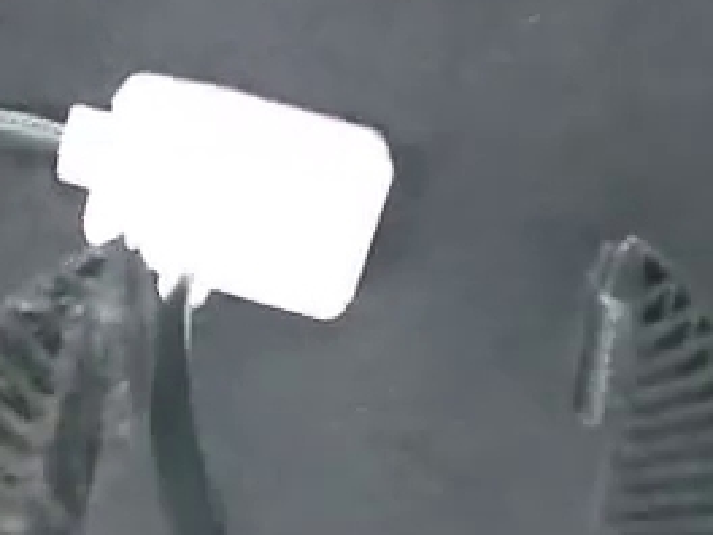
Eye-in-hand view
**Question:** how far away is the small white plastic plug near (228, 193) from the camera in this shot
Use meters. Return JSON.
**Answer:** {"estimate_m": 0.209}

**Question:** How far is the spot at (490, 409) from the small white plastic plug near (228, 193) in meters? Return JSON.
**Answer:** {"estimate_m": 0.071}

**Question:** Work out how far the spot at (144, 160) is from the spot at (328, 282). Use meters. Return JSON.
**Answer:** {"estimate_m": 0.038}

